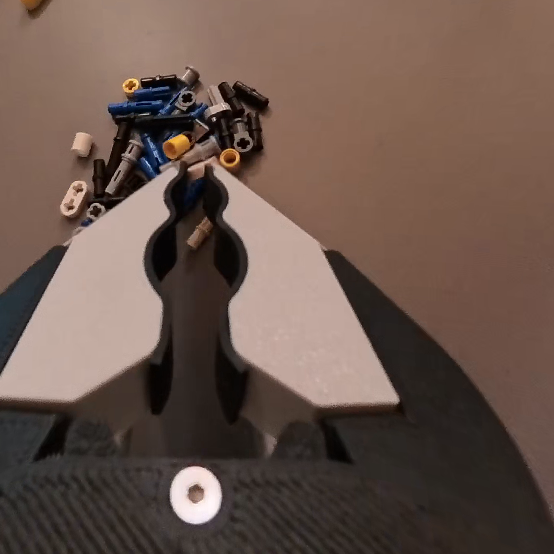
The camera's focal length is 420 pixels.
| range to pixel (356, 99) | 16.7 centimetres |
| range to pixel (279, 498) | 5.6 centimetres |
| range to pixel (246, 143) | 15.9 centimetres |
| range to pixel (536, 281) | 15.7 centimetres |
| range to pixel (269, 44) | 17.1 centimetres |
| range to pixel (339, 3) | 17.5 centimetres |
